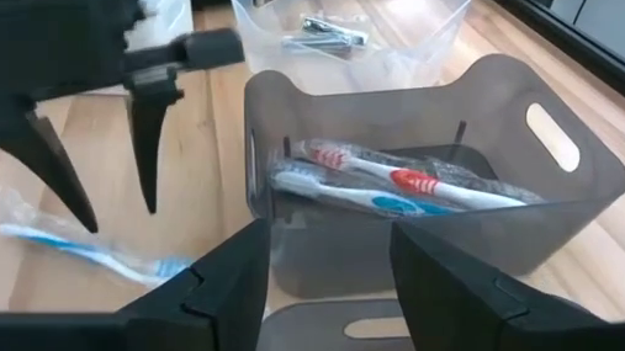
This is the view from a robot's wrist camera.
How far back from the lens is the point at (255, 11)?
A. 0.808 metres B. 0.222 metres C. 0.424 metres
C. 0.424 metres

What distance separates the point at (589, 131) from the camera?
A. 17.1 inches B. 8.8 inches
B. 8.8 inches

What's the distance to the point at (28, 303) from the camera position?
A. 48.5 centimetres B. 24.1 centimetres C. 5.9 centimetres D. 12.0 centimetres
B. 24.1 centimetres

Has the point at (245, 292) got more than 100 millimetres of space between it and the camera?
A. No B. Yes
A. No

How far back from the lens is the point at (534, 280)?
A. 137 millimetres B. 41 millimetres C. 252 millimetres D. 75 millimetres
C. 252 millimetres

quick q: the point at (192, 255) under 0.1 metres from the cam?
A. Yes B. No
B. No

